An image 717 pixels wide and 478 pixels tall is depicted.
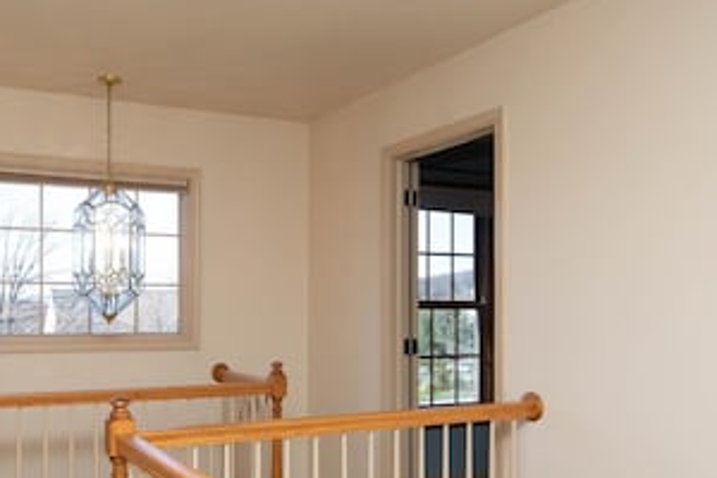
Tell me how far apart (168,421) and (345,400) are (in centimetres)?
105

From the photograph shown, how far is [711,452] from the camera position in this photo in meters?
2.47

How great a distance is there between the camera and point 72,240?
384 centimetres

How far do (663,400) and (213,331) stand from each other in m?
2.45

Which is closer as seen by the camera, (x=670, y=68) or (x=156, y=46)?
(x=670, y=68)

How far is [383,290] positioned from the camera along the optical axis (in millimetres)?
3903

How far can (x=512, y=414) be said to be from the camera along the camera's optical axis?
2.97 metres

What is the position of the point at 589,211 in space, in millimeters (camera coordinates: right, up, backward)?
(860, 86, -2941)

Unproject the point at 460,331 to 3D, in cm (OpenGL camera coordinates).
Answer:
(73, -72, -548)

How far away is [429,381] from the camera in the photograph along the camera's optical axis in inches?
207

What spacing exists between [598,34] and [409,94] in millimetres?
1085

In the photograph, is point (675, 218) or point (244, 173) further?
point (244, 173)

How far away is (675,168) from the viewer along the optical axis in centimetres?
268

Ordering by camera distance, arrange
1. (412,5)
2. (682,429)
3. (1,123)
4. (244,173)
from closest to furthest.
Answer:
(682,429), (412,5), (1,123), (244,173)

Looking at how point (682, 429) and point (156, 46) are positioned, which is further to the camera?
point (156, 46)

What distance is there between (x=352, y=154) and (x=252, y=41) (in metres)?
1.14

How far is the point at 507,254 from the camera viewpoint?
324 cm

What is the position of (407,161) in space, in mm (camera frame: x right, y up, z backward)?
(234, 399, -3996)

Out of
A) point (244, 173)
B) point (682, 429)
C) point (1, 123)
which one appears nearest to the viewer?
point (682, 429)

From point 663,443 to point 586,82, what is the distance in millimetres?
1381

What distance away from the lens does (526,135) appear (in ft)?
10.6

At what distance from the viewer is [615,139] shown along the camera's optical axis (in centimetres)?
288

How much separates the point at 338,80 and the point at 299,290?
4.40 feet
